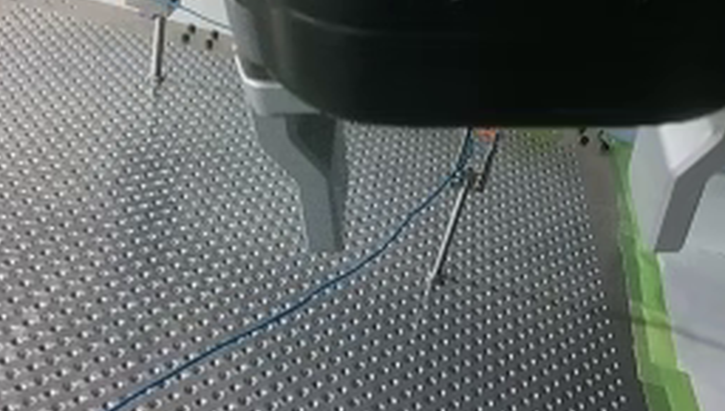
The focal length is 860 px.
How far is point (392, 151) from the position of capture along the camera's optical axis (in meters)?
0.986

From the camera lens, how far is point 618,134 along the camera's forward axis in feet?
3.794

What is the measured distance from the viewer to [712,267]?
0.949 meters

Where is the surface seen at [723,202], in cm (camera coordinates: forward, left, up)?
(107.1, -46.1, 0.4)

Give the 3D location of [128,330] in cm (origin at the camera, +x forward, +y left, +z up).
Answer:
(68.1, 17.9, -9.6)

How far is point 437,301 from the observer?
2.581 ft

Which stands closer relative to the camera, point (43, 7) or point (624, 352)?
point (624, 352)

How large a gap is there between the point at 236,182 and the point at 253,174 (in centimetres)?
2.6

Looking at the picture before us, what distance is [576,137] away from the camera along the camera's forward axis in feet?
3.679

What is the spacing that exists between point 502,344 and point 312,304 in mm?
171

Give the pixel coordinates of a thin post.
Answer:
[451, 219]

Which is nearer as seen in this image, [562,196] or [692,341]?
[692,341]

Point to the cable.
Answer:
[242,333]

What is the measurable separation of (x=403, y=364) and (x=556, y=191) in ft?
1.230

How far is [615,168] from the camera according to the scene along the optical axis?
1.072m

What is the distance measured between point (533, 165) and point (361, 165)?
226 millimetres

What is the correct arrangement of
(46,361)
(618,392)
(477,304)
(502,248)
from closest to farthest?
(46,361) → (618,392) → (477,304) → (502,248)

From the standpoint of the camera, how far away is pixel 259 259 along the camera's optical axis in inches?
30.78

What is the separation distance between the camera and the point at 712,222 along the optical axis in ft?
3.364
